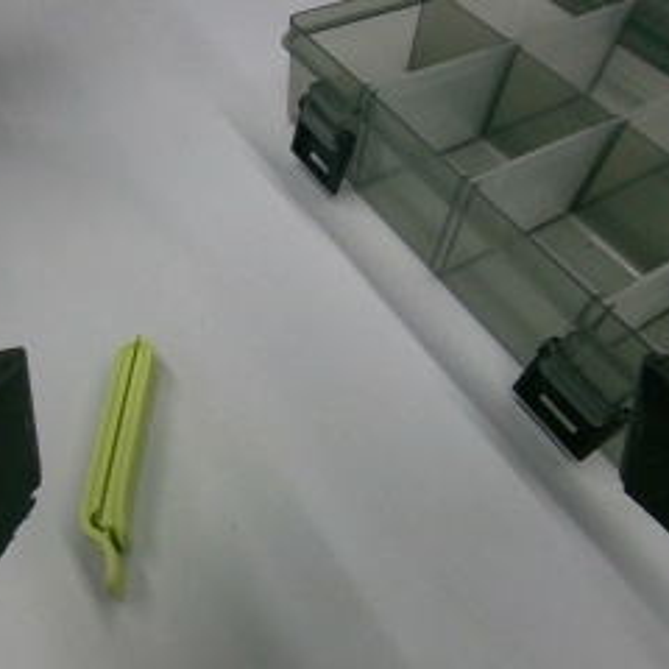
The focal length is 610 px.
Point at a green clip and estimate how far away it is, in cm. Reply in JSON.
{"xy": [107, 497], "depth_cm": 14.4}
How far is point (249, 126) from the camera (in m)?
0.24
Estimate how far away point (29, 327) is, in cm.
18.5
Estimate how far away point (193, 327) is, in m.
0.19
